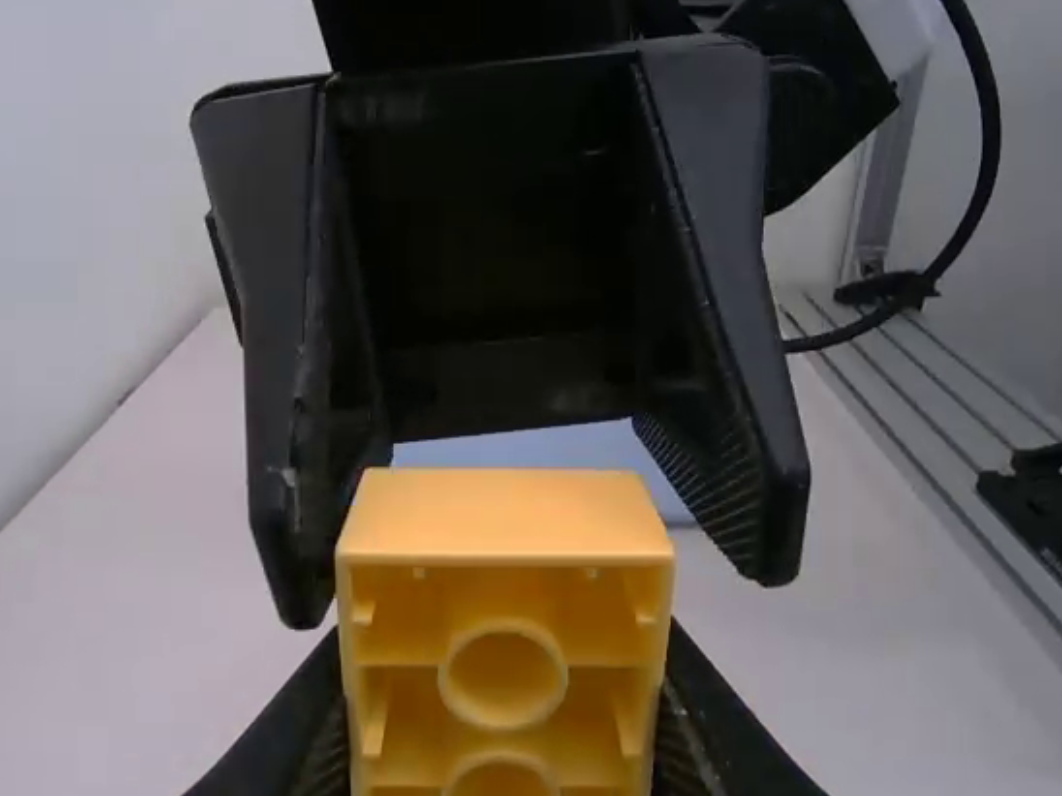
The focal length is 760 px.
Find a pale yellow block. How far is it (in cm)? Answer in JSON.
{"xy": [504, 593], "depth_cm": 7.4}
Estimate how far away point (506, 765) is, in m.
0.079
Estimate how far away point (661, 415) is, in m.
0.122
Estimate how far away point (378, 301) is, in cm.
14.3
